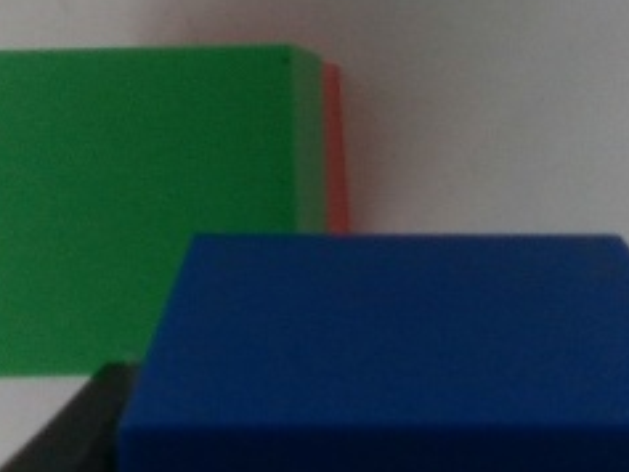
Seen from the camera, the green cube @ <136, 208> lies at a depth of 7.4 inches.
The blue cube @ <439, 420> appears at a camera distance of 4.4 inches.
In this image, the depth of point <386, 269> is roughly 6.2 inches.
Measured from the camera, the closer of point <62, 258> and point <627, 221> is point <62, 258>.
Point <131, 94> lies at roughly 7.3 inches from the camera.
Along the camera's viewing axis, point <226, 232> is 7.3 inches out.
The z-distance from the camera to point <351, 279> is 6.0 inches.
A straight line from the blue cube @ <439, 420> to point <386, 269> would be 1.8 inches long.
